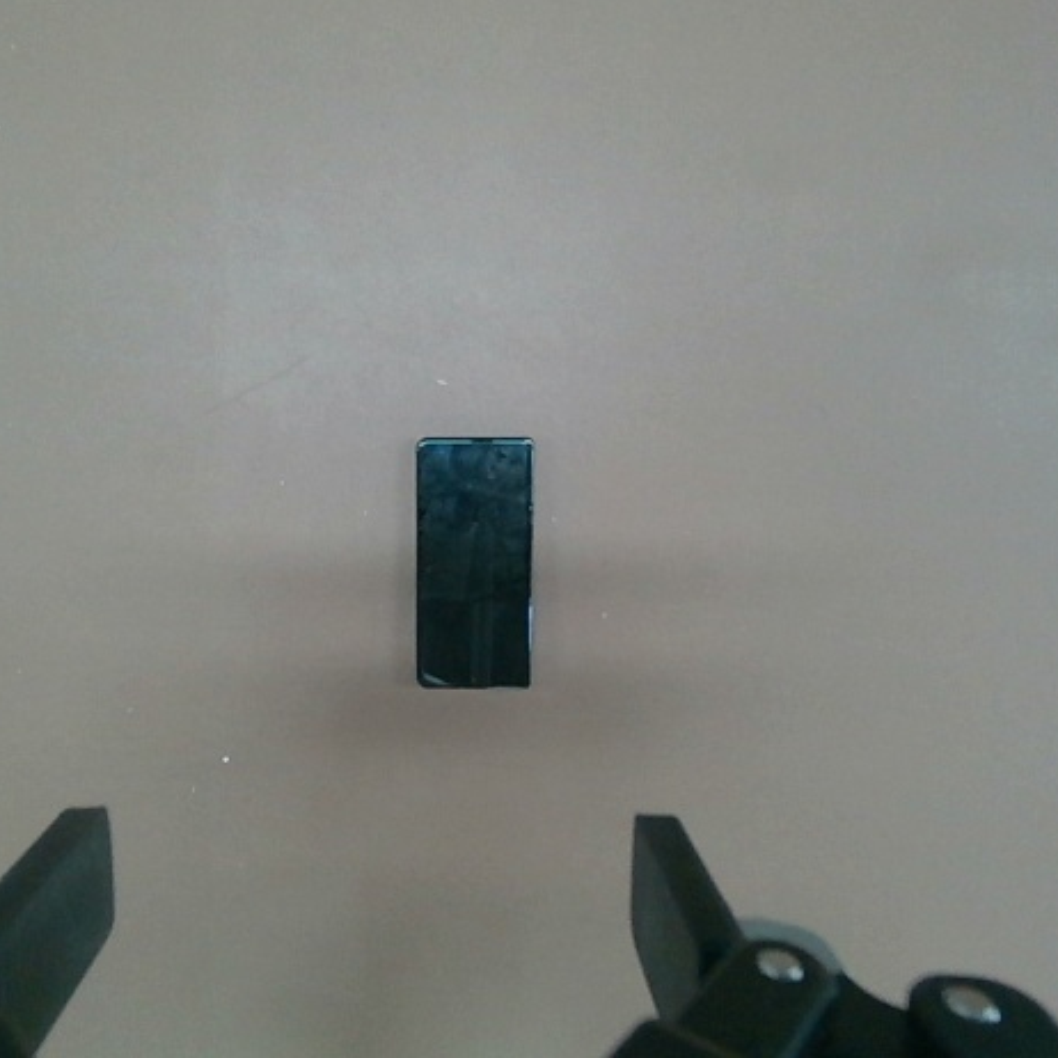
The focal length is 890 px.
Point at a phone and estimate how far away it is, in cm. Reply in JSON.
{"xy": [475, 484], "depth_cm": 54.1}
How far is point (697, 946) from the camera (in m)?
0.11
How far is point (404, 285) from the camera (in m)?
0.54
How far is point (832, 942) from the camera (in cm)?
58.6
